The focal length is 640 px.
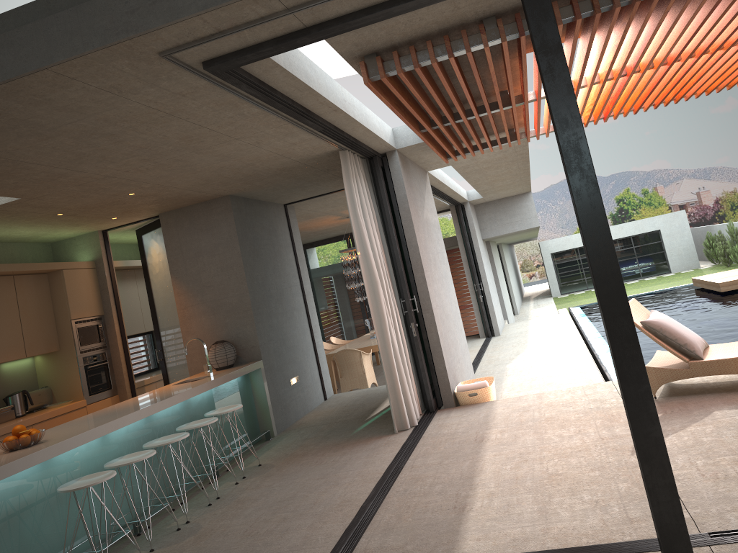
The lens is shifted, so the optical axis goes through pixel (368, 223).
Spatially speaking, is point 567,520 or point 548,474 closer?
point 567,520

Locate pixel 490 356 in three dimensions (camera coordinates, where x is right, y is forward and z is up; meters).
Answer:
(2.31, 12.11, -2.54)

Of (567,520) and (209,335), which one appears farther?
(209,335)

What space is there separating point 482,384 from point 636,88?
138 inches

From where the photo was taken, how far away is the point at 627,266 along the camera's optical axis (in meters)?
30.5

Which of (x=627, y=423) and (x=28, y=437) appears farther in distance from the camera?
(x=627, y=423)

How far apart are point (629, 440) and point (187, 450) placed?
3935 millimetres

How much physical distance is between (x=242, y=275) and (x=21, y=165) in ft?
10.8

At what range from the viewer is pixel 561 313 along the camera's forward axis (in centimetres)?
1682

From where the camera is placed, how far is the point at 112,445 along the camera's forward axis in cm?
511

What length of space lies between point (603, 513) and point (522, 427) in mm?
2113

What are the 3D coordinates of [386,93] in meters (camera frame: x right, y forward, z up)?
(0.13, 4.66, 0.95)

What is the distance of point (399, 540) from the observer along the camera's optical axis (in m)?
3.79

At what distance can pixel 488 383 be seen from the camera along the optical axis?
7570mm

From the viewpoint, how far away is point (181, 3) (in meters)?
3.09

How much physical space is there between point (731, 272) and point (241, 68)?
49.2 feet

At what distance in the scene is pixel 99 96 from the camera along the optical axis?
383 centimetres

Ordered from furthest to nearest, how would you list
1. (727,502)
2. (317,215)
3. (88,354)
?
(317,215) → (88,354) → (727,502)

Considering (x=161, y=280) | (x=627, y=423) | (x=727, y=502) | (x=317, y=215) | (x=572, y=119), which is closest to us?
(x=572, y=119)

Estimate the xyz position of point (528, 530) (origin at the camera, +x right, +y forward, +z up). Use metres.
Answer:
(0.89, 3.53, -1.71)

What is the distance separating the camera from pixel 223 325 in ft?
25.6

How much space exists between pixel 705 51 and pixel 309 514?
186 inches

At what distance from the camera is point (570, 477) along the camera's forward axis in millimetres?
4182
